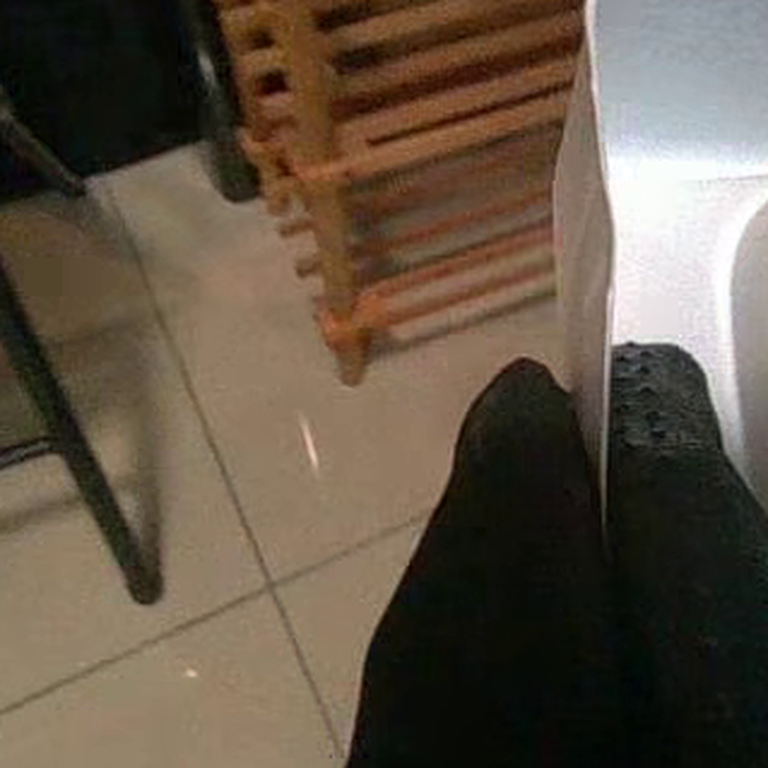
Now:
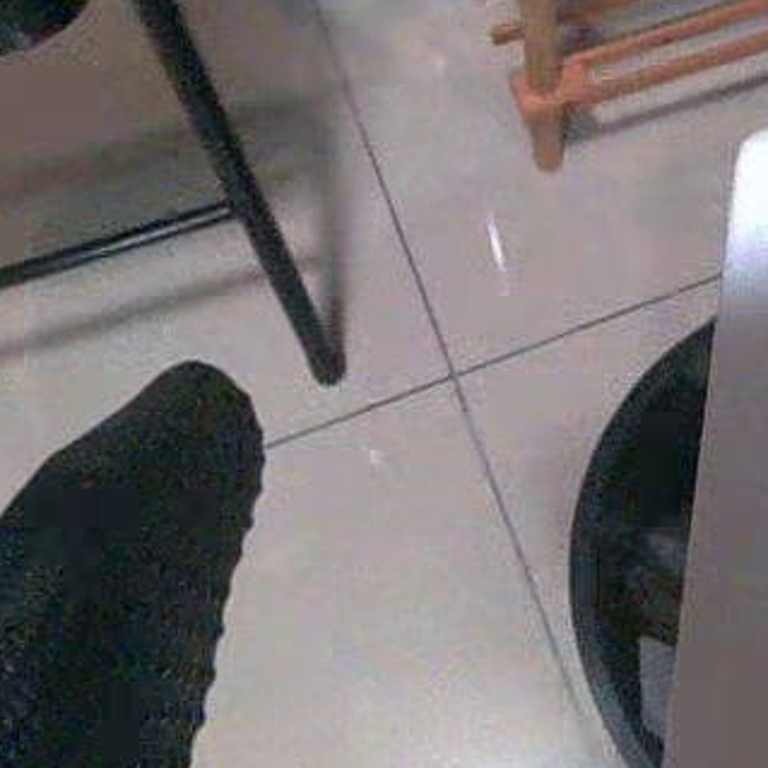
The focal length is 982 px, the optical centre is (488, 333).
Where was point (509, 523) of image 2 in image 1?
[329, 727]
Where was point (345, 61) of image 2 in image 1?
[159, 292]
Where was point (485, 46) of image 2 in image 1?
[290, 275]
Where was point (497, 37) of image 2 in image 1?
[299, 270]
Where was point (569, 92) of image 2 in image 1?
[364, 319]
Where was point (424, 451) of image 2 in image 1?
[244, 662]
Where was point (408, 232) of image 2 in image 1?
[223, 449]
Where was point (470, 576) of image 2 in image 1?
out of view
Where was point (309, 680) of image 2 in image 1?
out of view
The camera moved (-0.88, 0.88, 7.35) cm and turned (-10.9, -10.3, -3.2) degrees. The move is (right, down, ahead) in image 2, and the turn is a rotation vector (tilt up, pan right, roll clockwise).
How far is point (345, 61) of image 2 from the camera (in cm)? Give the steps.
In image 1: (159, 292)
Lens distortion: small
Without the rotation = (159, 292) rotated by (10.9, 10.3, 3.2) degrees = (348, 93)
Disparity in y = 93 − 61 = 32 px
Pixels from centre = 93 − 333 = -240 px
Depth = (focal length × move down − pixels from centre × move ahead) / disparity = (982 × 0.88 − (-240) × 7.35) / 32 = (864.16 − (-1764)) / 32 = 2628.16 / 32 = 82.1 cm
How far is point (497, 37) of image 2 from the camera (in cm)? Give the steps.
In image 1: (299, 270)
Lens distortion: small
Without the rotation = (299, 270) rotated by (10.9, 10.3, 3.2) degrees = (484, 74)
Disparity in y = 74 − 37 = 37 px
Pixels from centre = 74 − 333 = -259 px
Depth = (focal length × move down − pixels from centre × move ahead) / disparity = (982 × 0.88 − (-259) × 7.35) / 37 = (864.16 − (-1903.65)) / 37 = 2767.81 / 37 = 74.8 cm
